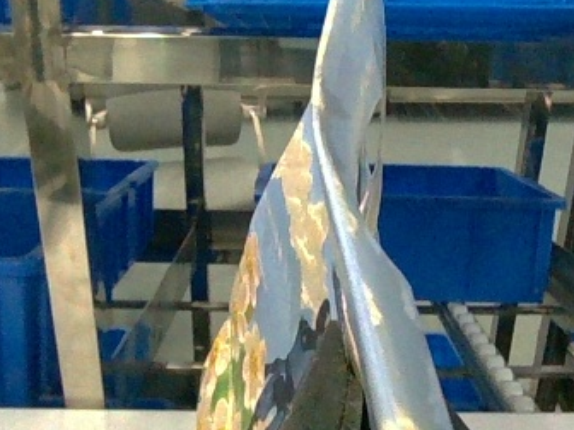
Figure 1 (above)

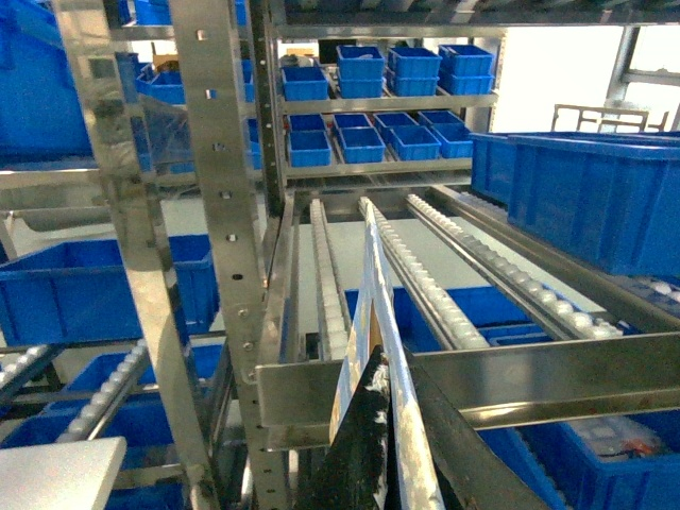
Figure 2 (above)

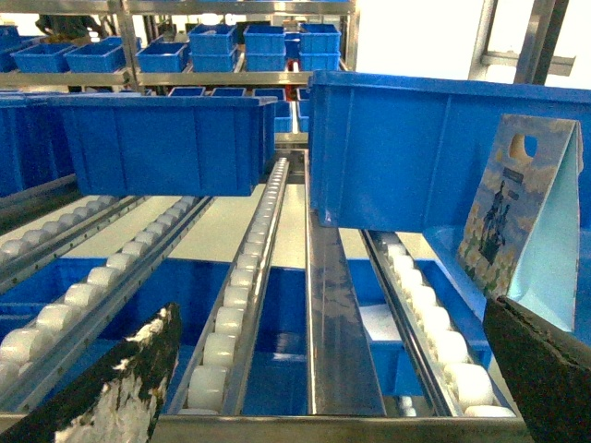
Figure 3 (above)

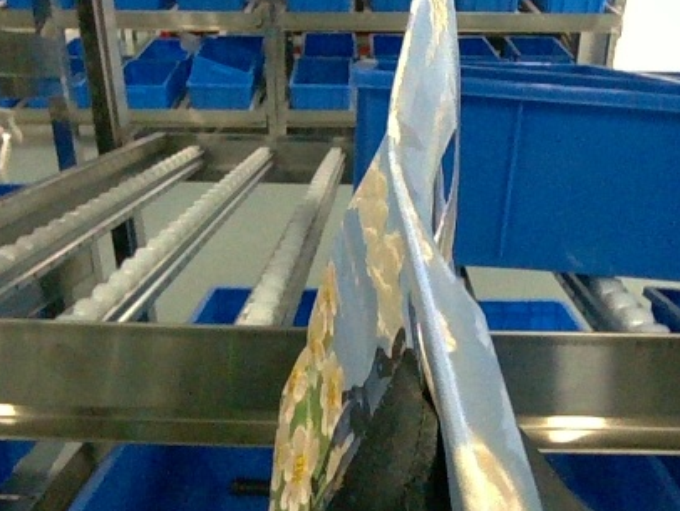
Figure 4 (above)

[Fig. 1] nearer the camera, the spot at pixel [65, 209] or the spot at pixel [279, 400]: The spot at pixel [279, 400]
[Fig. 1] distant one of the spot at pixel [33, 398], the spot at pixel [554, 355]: The spot at pixel [554, 355]
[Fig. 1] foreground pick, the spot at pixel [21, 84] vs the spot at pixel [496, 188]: The spot at pixel [21, 84]
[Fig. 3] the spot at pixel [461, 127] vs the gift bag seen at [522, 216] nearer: The gift bag seen at [522, 216]
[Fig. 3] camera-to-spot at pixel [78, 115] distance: 601 mm
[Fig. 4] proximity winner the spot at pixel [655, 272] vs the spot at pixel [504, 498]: The spot at pixel [504, 498]
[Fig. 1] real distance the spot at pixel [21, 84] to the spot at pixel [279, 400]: 461 mm
